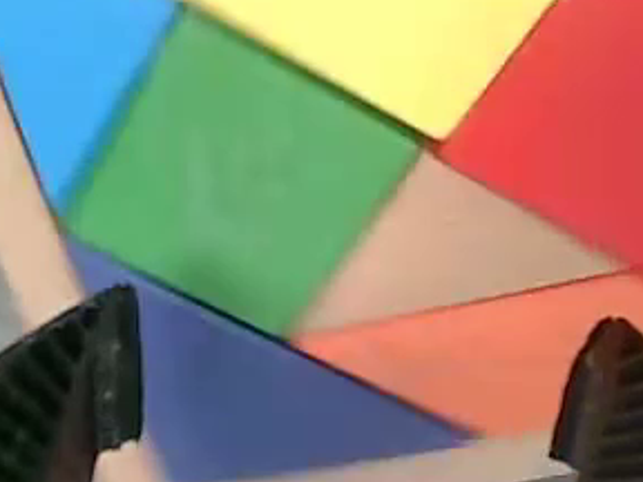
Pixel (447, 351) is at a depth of 17.7 cm.
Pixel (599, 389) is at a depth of 11.4 cm.
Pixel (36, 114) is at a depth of 14.4 cm.
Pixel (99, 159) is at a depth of 14.9 cm.
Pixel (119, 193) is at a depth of 15.2 cm.
